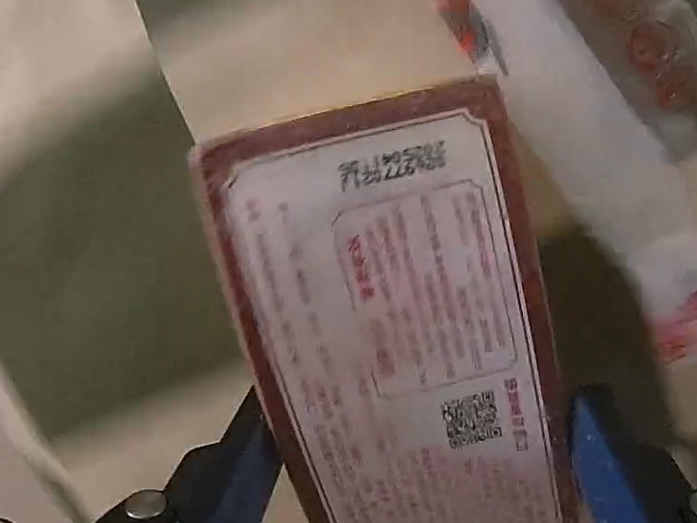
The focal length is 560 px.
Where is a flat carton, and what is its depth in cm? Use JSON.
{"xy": [394, 347], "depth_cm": 9.9}
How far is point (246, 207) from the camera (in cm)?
9.1
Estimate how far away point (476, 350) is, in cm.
10.1
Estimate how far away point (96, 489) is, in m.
0.13
